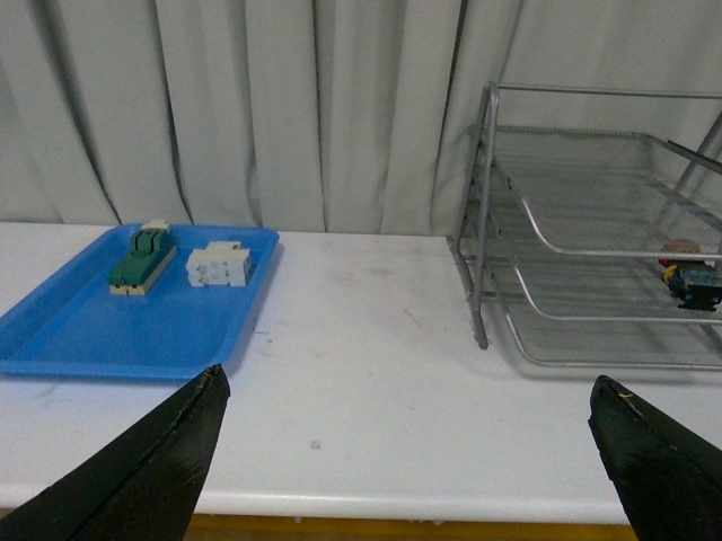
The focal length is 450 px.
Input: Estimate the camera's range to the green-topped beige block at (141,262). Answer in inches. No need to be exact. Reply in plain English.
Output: I'd say 24 inches.
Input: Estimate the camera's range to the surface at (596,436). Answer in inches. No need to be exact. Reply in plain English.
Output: I'd say 4 inches.
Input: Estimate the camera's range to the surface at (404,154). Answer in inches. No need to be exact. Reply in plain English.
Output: I'd say 26 inches.
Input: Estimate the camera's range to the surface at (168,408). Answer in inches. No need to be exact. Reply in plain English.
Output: I'd say 3 inches.
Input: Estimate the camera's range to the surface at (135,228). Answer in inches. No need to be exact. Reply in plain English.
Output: I'd say 28 inches.
